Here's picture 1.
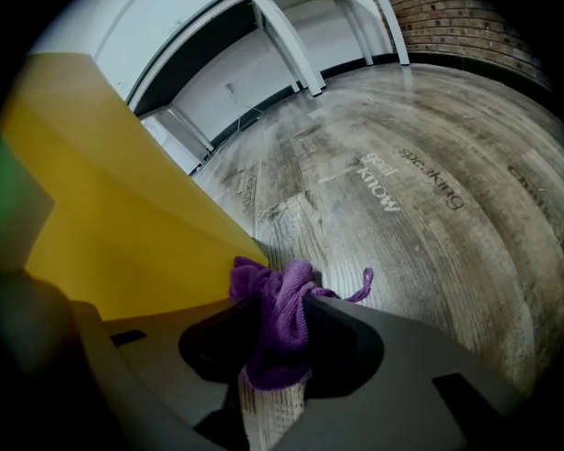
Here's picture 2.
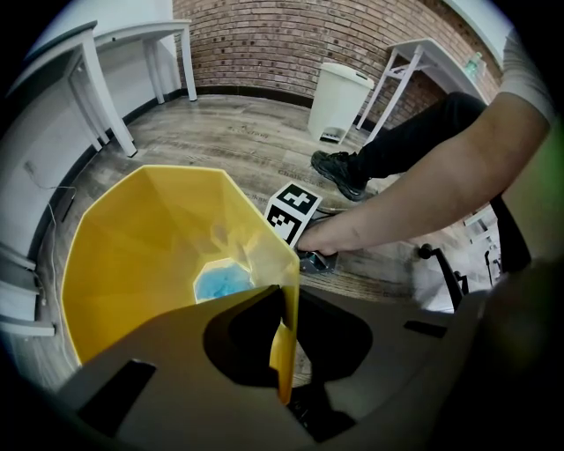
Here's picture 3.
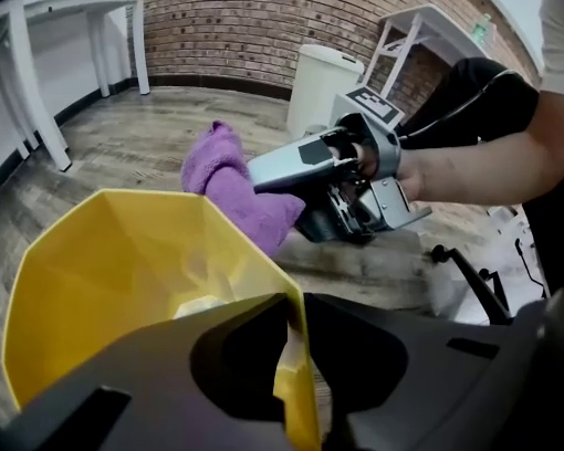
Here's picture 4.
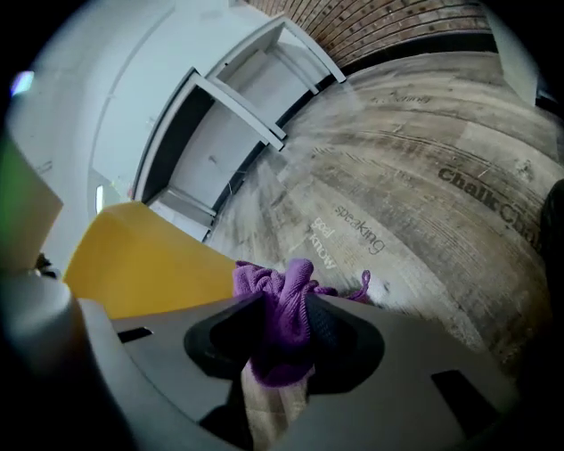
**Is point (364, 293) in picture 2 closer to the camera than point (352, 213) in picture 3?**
no

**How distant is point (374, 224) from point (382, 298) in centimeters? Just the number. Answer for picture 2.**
37.9

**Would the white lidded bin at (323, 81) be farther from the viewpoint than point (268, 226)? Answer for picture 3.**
yes

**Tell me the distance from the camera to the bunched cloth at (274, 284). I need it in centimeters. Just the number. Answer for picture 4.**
10.6

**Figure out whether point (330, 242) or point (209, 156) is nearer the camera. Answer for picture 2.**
point (330, 242)

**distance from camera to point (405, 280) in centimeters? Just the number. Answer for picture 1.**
9.0

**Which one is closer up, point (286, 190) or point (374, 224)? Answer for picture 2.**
point (374, 224)

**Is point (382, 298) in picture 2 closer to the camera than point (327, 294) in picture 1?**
no

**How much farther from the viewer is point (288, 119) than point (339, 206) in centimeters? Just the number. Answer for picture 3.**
59.1

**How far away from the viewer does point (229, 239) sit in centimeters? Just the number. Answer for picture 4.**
70.5

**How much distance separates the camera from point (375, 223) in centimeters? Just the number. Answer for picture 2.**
15.6

